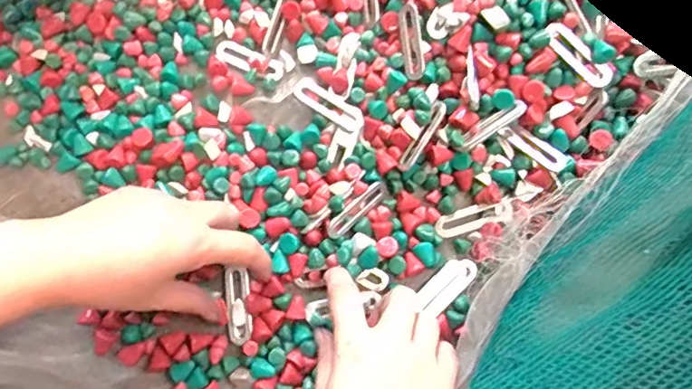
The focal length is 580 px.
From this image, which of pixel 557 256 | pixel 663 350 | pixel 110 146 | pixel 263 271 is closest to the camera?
pixel 663 350

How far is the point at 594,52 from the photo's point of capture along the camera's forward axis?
0.397 m

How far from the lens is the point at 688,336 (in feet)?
0.955

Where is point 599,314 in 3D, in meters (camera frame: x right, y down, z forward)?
(0.138, 0.065, 0.317)

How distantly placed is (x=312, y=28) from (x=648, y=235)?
0.272 metres

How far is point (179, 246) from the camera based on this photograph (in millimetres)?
329

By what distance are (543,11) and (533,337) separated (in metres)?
0.220

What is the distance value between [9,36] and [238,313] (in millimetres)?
271

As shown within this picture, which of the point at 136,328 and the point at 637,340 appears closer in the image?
the point at 637,340

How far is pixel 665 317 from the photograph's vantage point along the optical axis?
0.985 feet

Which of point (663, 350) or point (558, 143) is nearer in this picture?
point (663, 350)

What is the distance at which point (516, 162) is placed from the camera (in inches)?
16.12

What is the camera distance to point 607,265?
323 mm

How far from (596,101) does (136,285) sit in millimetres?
320

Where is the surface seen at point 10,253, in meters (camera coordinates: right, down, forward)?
(-0.171, 0.030, 0.296)

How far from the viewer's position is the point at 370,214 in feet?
1.365

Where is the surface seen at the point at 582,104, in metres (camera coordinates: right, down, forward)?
(0.165, -0.063, 0.404)

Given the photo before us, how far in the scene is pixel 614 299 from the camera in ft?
1.035

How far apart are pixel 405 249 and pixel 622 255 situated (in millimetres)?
142

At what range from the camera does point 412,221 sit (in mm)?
410

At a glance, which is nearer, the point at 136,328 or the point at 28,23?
the point at 136,328

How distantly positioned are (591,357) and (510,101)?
17.6cm

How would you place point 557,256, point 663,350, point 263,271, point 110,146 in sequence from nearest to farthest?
1. point 663,350
2. point 557,256
3. point 263,271
4. point 110,146
